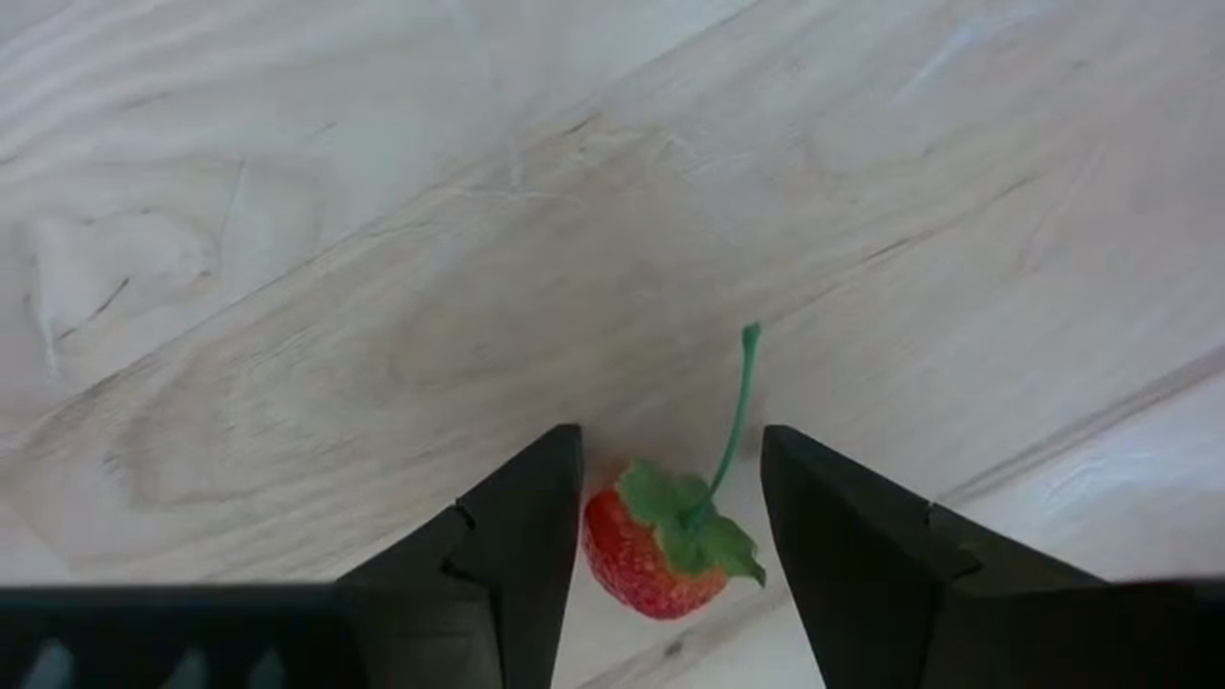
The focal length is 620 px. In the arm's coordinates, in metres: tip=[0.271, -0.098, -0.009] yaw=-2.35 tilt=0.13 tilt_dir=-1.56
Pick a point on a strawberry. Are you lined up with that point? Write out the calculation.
Strawberry: at (649, 548)
Going straight down, the gripper lands at: (672, 452)
Offset right in the image ≈ -0.006 m
Offset up in the image ≈ -0.013 m
Image right, in the arm's axes = (cos(yaw), sin(yaw)) = (cos(-2.35), sin(-2.35)) = (-0.703, -0.711)
Image up, in the arm's axes = (-sin(yaw), cos(yaw)) = (0.711, -0.703)
Move = offset right × image right + offset up × image up = -0.006 × (-0.703, -0.711) + (-0.013) × (0.711, -0.703) = (-0.005, 0.013) m
New position = tip + move = (0.271, -0.098) + (-0.005, 0.013) = (0.266, -0.085) m
Length of the move = √((-0.005)² + 0.013²) = 0.014 m
Lined up (within 0.02 m)? 0.014 < 0.02, so yes
